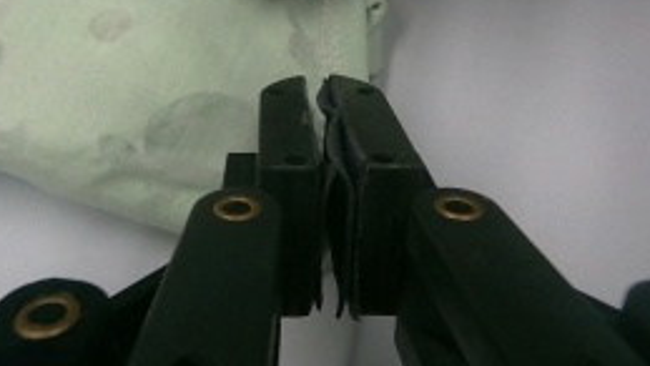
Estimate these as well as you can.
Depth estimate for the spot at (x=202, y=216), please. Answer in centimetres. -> It's about 6.3 centimetres away.
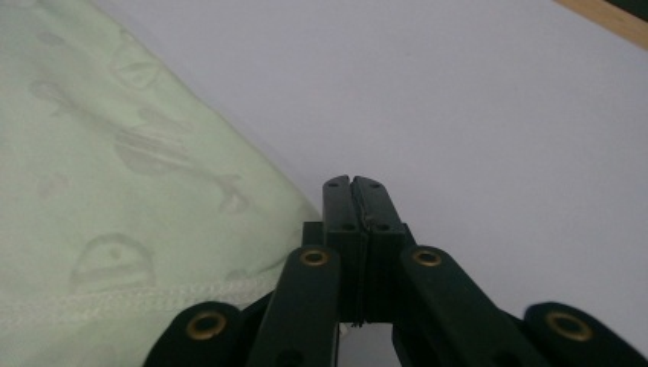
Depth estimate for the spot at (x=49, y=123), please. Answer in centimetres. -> It's about 9.8 centimetres away.
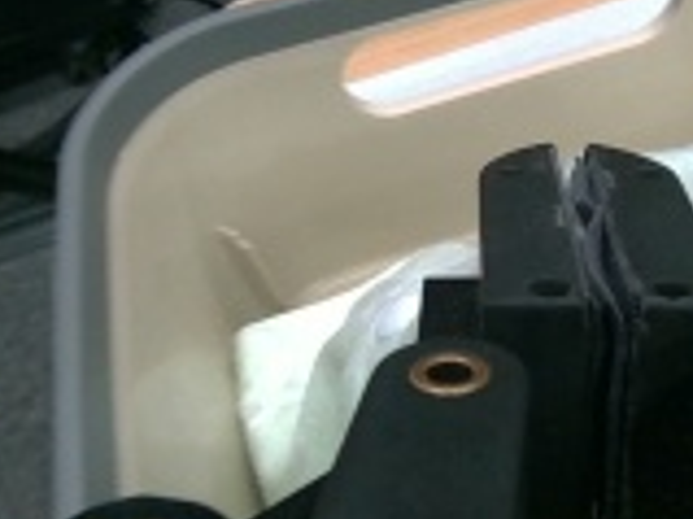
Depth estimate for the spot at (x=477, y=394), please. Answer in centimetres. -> It's about 7.4 centimetres away.
